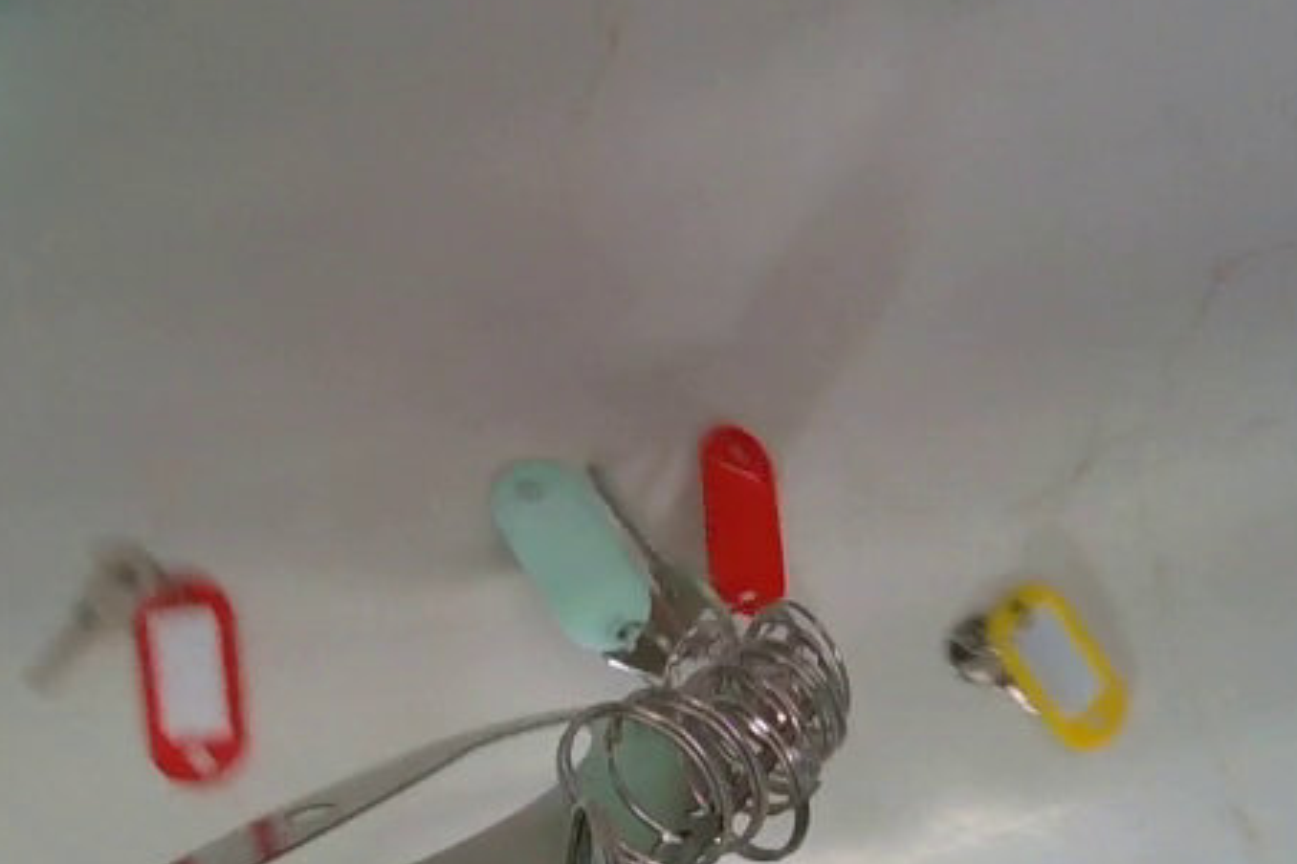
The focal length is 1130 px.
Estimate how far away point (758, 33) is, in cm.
26.6
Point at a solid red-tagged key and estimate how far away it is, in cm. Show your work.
Position in the image: (741, 518)
Endpoints: (705, 523), (779, 516)
Size in the image = sqrt((779 - 705)**2 + (523 - 516)**2) = 74 px
True size ~ 1.8 cm
Distance = focal length * true size / size in the image = 1130 * 1.8 / 74 = 27.5 cm
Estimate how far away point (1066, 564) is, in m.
0.286
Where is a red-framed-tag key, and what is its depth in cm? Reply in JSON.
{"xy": [182, 678], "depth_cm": 25.9}
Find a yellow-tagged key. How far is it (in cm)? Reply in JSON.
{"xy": [1048, 664], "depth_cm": 28.5}
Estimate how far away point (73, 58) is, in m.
0.249
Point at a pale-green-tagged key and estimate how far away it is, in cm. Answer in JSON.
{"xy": [572, 555], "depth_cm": 26.9}
